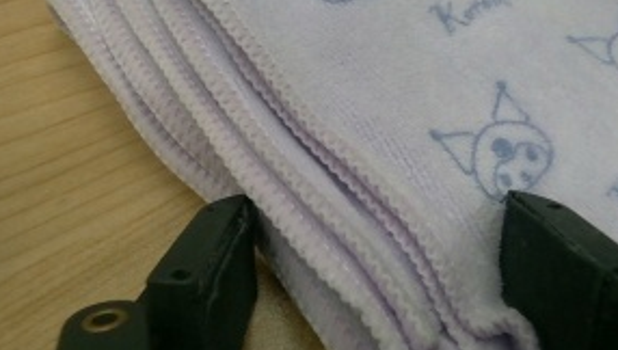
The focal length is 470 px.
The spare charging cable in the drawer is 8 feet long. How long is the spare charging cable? The spare charging cable is 8 feet long.
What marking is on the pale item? It has blue line drawings of a cartoon face with pointed ears.
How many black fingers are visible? Two black fingers are visible.
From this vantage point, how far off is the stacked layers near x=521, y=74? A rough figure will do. roughly 100 mm
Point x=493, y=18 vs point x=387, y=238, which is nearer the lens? point x=387, y=238
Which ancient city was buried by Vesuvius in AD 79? Pompeii was buried by the eruption of Vesuvius in AD 79.
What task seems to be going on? Handling a folded towel
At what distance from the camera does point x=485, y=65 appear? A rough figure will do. roughly 100 mm
